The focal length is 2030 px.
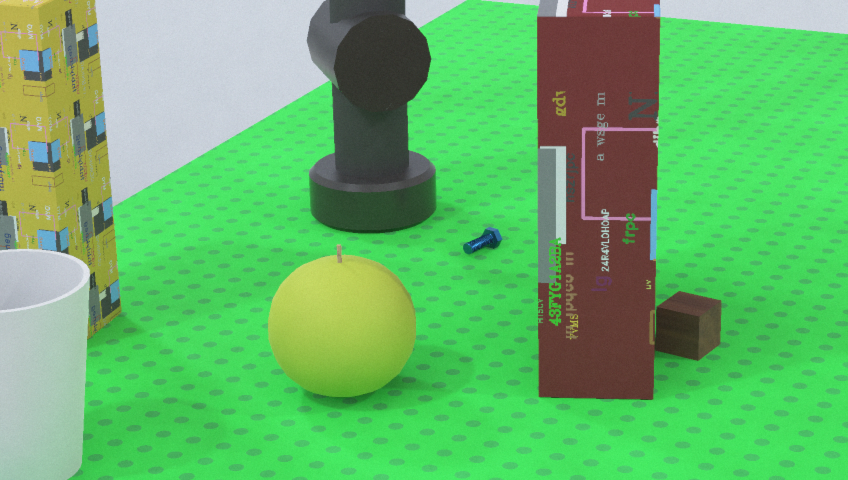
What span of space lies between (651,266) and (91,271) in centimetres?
34.1

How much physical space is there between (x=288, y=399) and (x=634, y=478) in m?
0.209

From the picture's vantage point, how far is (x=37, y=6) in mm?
1121

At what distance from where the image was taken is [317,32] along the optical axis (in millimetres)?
1363

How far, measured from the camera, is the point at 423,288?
1276 mm

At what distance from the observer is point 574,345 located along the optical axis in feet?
3.643

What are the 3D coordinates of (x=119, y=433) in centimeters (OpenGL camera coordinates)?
(-16.4, -10.4, -109.6)

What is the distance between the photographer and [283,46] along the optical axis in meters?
3.689

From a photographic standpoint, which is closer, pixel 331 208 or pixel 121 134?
pixel 331 208

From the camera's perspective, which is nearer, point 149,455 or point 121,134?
point 149,455

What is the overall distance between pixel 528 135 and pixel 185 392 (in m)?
0.495

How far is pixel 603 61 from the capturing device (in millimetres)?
1051

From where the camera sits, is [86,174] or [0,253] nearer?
[0,253]

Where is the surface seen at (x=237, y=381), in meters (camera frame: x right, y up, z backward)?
(-0.106, -0.080, -1.154)

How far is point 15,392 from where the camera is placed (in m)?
1.008

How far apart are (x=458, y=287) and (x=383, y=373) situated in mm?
181

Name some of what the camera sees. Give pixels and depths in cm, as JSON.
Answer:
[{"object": "bolt", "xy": [484, 241], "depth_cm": 132.8}]

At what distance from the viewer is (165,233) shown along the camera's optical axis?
4.521ft
